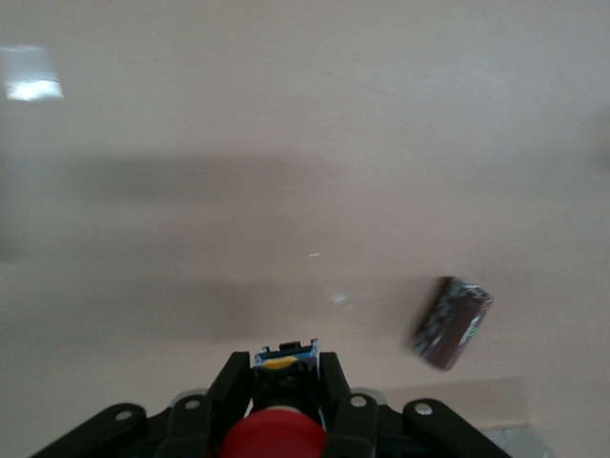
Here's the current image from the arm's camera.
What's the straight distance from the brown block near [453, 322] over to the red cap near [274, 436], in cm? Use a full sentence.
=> The segment joining the brown block near [453, 322] and the red cap near [274, 436] has a length of 18.1 cm.
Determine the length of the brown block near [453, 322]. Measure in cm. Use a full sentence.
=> The real-world length of the brown block near [453, 322] comes to approximately 6.5 cm.
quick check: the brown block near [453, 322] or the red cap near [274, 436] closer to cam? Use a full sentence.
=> From the camera's viewpoint, the closer of the brown block near [453, 322] and the red cap near [274, 436] is the red cap.
